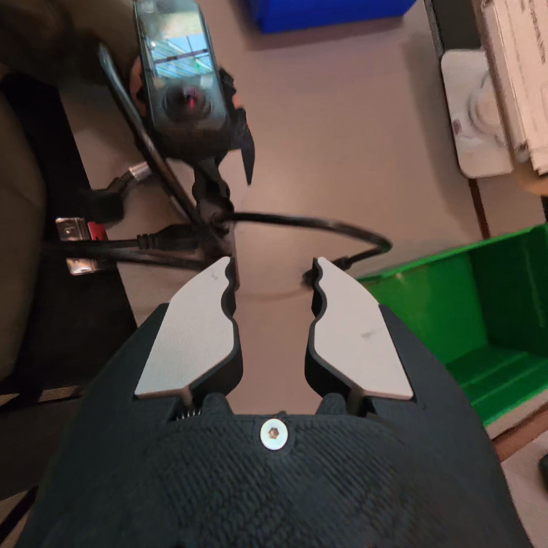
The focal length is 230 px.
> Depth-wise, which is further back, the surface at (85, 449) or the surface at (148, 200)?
The surface at (148, 200)
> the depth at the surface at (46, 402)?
Around 26.4 cm
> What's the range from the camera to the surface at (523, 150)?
Around 30.6 cm
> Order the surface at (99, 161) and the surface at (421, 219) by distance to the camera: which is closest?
The surface at (99, 161)
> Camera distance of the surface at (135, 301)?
Around 27.7 cm
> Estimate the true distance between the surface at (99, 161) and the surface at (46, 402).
Around 28.5 cm
